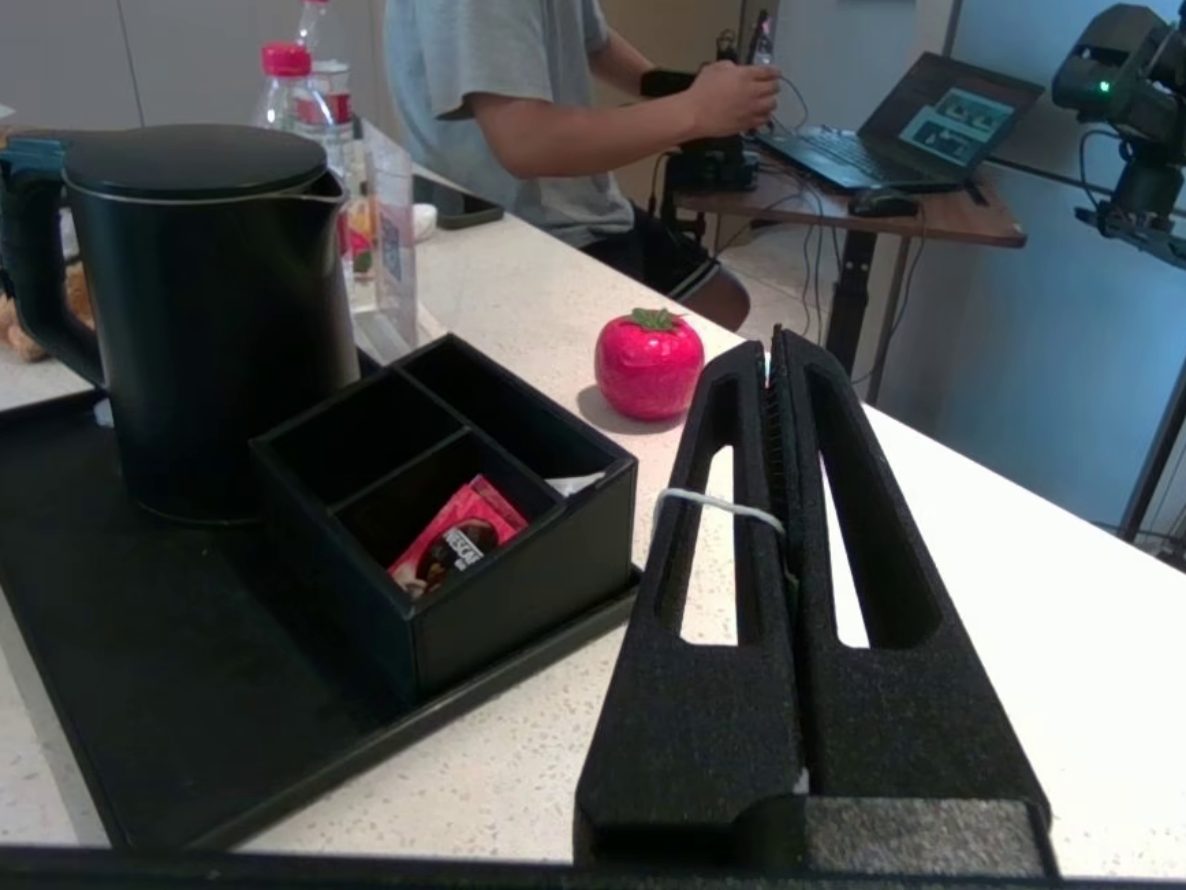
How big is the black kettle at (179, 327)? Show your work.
Real size ≈ 21.1 cm
Endpoints: (165, 126), (193, 521)
Apparent size = √((193 - 165)² + (521 - 126)²) = 396 px
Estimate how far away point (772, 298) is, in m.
2.821
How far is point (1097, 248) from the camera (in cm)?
150.1
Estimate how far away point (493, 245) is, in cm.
88.2
